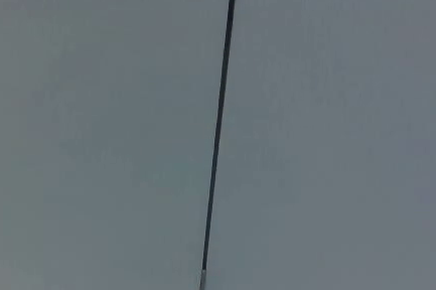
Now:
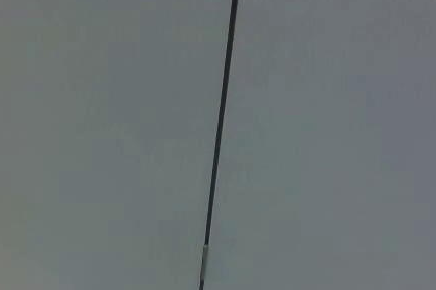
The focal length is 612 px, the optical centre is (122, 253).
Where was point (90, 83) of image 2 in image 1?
[87, 112]
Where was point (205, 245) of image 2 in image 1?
[203, 269]
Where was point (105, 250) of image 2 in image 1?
[103, 275]
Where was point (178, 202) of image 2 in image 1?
[175, 228]
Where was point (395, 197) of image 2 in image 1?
[389, 221]
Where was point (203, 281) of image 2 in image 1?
out of view
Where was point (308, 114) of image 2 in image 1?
[301, 141]
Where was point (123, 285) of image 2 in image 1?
out of view
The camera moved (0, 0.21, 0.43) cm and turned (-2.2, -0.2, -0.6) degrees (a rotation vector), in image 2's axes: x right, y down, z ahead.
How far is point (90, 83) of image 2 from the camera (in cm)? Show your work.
Same point in image 1: (87, 112)
Lens distortion: small
Without the rotation = (87, 112) rotated by (2.2, 0.2, 0.6) degrees = (90, 87)
Parallax in y = 87 − 83 = 4 px, too small to triangulate
Depth by eye ≈ 42.6 cm
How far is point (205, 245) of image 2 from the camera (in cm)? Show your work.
Same point in image 1: (203, 269)
Lens distortion: small
Without the rotation = (203, 269) rotated by (2.2, 0.2, 0.6) degrees = (205, 246)
Parallax in y = 246 − 245 = 1 px, too small to triangulate
Depth by eye ≈ 55.1 cm
